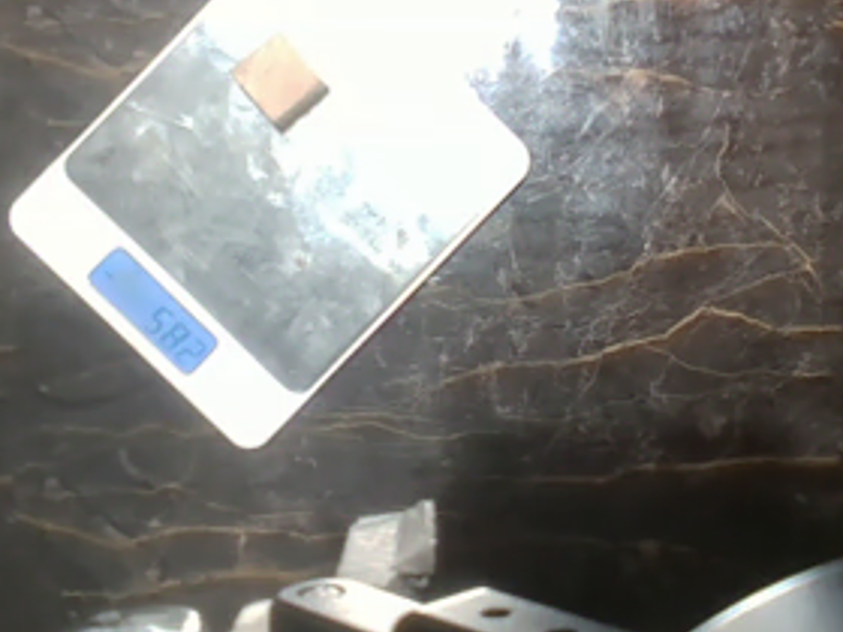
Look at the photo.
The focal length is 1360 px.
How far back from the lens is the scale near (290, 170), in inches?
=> Maybe 16.3in.
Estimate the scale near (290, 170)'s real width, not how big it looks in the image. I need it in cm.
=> It's about 12.5cm across.
